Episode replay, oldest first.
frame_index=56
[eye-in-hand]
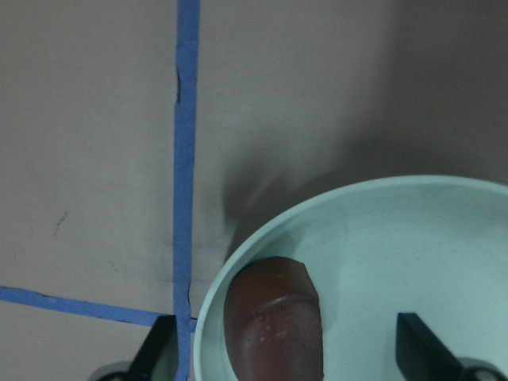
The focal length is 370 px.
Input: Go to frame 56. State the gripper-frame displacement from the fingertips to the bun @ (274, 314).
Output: 5 millimetres left, then 10 millimetres up, then 14 millimetres back
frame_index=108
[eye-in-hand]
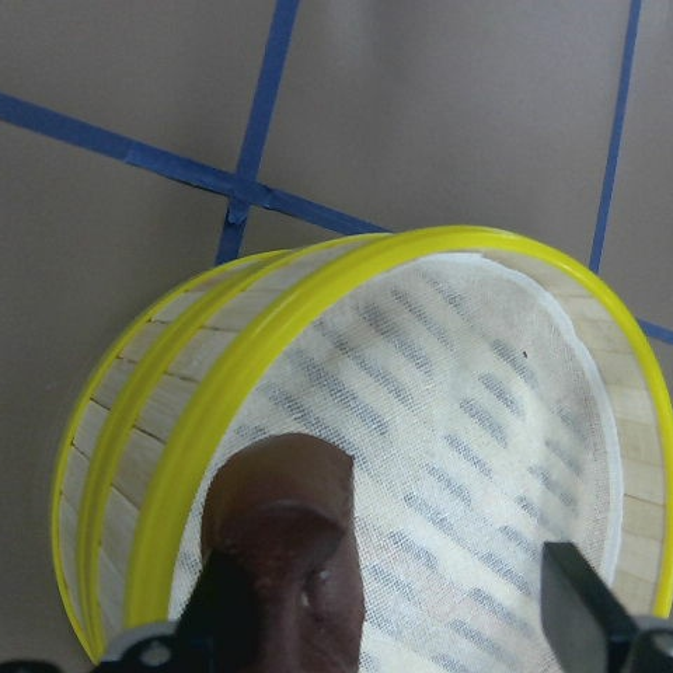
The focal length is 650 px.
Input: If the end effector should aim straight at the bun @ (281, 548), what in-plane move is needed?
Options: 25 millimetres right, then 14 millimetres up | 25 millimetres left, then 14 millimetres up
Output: 25 millimetres left, then 14 millimetres up
